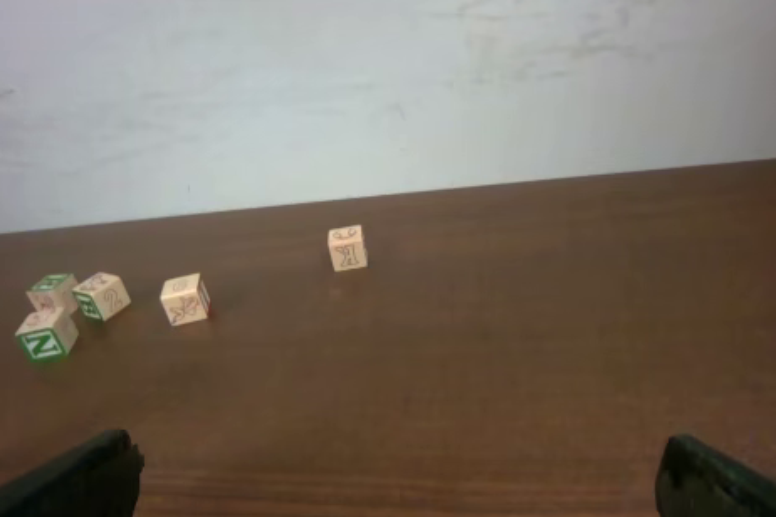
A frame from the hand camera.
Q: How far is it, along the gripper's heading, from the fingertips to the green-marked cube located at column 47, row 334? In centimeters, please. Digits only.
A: 29.6
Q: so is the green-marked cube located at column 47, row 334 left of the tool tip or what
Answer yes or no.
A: Yes
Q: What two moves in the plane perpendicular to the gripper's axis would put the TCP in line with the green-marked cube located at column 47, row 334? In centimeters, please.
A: 28.1 to the left and 16.4 down
